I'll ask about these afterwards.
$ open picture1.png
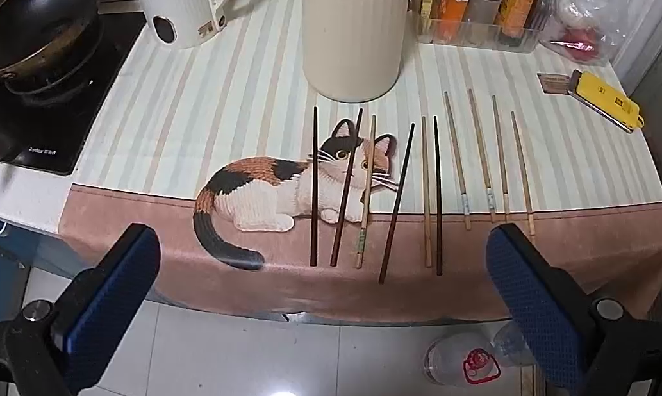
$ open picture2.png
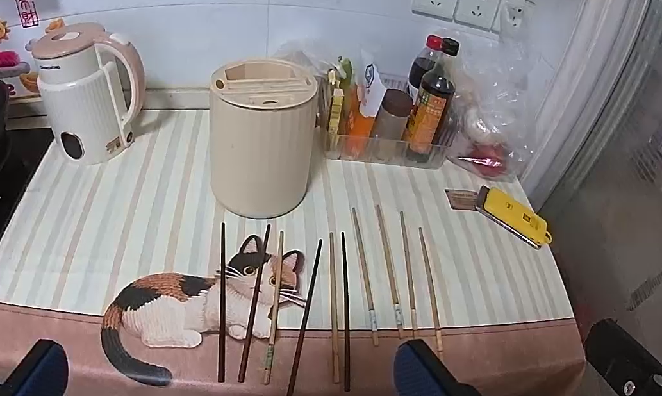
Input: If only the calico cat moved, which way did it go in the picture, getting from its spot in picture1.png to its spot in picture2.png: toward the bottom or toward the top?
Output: toward the bottom
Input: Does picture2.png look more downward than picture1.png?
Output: no
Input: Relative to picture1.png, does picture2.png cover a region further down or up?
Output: up
